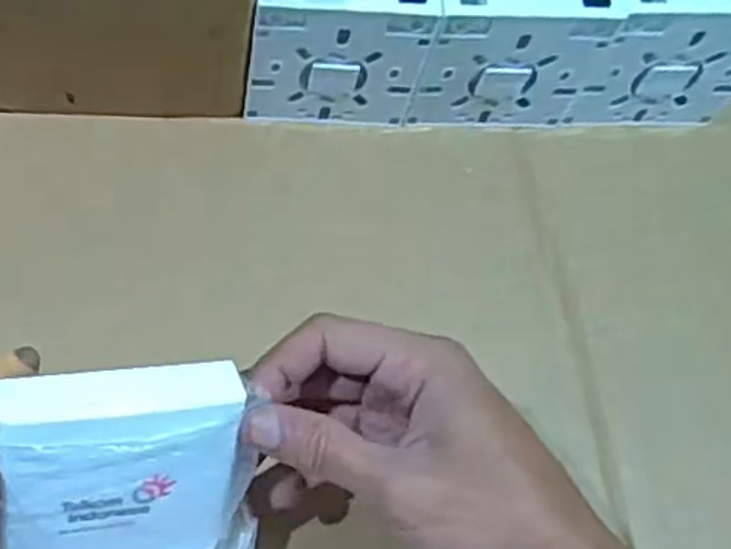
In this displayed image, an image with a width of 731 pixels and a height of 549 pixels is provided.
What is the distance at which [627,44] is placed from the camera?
45.6 centimetres

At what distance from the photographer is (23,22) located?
39.0 cm

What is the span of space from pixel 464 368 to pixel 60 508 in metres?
0.15

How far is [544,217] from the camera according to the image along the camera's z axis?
481 millimetres

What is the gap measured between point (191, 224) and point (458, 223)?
14.0 cm

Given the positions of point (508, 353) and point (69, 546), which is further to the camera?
point (508, 353)

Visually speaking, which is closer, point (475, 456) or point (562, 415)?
point (475, 456)

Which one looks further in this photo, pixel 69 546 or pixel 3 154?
pixel 3 154

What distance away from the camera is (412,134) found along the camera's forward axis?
0.48m

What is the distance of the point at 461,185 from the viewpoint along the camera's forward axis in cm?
47.4

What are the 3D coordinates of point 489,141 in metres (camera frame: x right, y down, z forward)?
(0.065, -0.072, 0.490)

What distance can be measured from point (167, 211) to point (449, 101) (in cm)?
16.1

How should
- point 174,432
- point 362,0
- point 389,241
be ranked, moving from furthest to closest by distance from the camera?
1. point 389,241
2. point 362,0
3. point 174,432

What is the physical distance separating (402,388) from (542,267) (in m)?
0.17

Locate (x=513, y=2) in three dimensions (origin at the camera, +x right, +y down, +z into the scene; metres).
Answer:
(0.067, -0.127, 0.426)

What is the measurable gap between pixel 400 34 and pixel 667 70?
14.8 cm

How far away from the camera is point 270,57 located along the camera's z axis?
0.43 metres

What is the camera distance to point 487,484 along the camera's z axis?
293mm

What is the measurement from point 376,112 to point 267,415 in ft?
0.72

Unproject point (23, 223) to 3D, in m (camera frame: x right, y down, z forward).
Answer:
(-0.181, -0.028, 0.438)

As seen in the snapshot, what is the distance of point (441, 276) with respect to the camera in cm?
45.4

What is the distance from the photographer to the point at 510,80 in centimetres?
46.6

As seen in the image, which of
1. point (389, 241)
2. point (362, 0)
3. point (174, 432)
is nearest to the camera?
point (174, 432)
